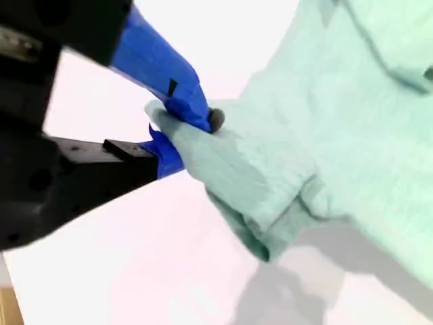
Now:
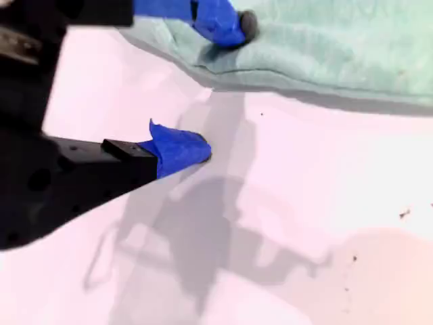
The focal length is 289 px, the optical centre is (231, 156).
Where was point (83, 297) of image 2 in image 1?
out of view
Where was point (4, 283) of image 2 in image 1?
out of view
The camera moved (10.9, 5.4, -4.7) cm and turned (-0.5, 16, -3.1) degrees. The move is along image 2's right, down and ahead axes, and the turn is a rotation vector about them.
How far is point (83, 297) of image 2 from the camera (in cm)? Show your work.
Same point in image 1: out of view, so can't triangulate
Depth ≈ 16.9 cm
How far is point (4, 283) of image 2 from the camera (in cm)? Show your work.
Same point in image 1: out of view, so can't triangulate
Depth ≈ 20.3 cm
